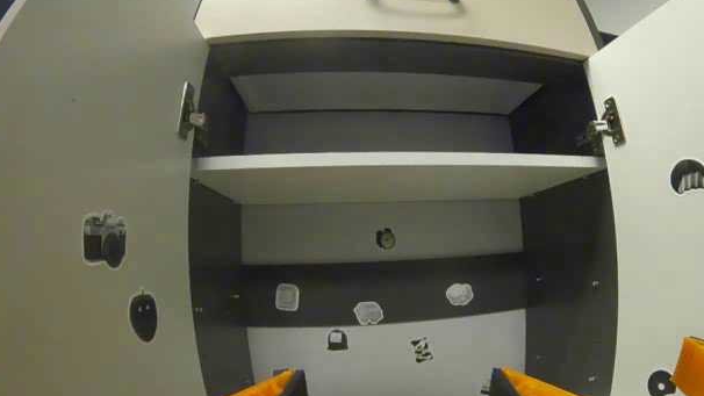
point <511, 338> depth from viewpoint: 22 in
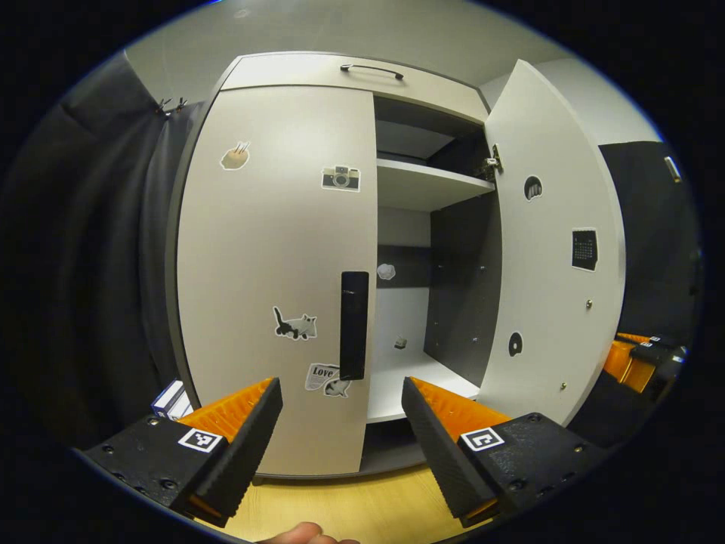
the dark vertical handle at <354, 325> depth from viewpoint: 10 in
